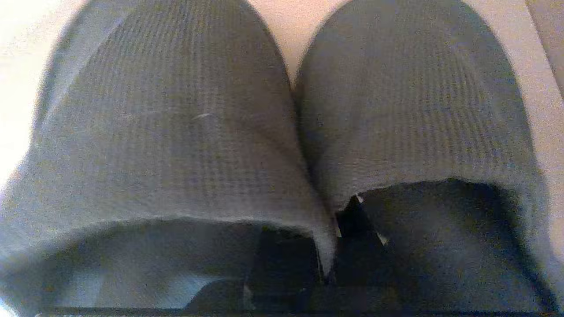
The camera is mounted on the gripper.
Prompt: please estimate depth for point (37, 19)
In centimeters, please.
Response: ~18 centimeters

